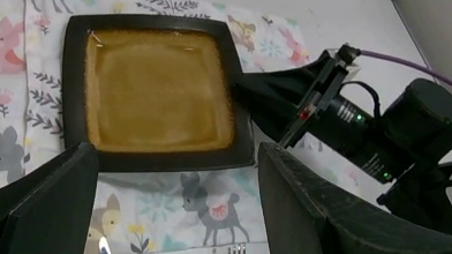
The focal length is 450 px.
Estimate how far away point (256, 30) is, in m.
0.678
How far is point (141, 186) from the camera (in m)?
0.457
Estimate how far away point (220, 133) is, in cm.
52.1
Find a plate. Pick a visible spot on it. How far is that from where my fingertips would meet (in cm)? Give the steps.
Where the fingertips would meet: pixel (174, 150), depth ≈ 14.9 cm
Plate: pixel (147, 77), depth ≈ 52.2 cm
Forward = object depth - fingertip depth = 52.2 - 14.9 = 37.3 cm
Right of the fingertips ≈ -4.6 cm
Down from the fingertips ≈ -4.3 cm
Distance = sqrt(forward^2 + right^2 + down^2) = sqrt(37.3^2 + (-4.6)^2 + (-4.3)^2) = 37.8 cm
